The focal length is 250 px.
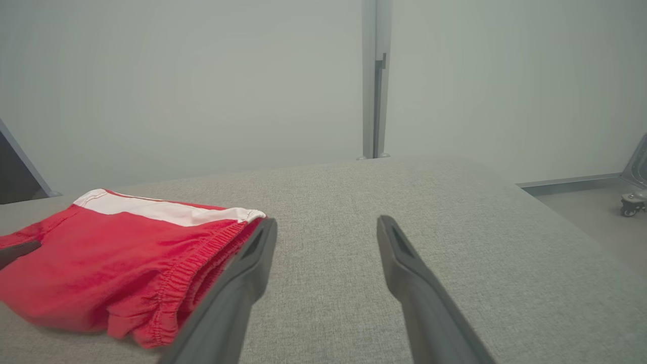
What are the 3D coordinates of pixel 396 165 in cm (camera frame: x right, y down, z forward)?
(12.1, -6.2, 41.4)

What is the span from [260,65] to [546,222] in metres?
0.620

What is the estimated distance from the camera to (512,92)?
66.8 cm

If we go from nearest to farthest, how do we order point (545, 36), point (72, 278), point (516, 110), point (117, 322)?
1. point (117, 322)
2. point (72, 278)
3. point (545, 36)
4. point (516, 110)

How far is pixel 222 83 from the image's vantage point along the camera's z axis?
0.605 meters

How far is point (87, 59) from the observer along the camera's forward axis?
0.551 m

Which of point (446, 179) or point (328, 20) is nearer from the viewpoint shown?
point (446, 179)

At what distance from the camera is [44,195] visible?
724 millimetres

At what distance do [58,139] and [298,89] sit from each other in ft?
2.161

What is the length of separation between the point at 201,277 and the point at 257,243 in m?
0.120

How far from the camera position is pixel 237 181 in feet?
1.282

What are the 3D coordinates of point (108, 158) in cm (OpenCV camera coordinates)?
(-59.8, -12.2, 68.0)

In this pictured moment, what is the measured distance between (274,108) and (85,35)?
0.440m

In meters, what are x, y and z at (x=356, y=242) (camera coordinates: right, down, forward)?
(0.033, 0.040, 0.252)

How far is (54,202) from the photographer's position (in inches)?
15.29

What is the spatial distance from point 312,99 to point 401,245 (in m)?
0.620

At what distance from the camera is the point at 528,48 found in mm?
609

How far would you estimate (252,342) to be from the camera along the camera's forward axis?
0.579ft

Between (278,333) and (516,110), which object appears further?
(516,110)

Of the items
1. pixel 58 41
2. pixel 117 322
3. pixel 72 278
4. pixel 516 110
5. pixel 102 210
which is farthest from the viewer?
pixel 516 110

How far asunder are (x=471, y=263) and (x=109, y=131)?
84.9cm

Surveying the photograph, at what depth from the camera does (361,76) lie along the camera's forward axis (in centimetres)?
62.3

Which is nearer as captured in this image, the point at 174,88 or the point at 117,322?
the point at 117,322
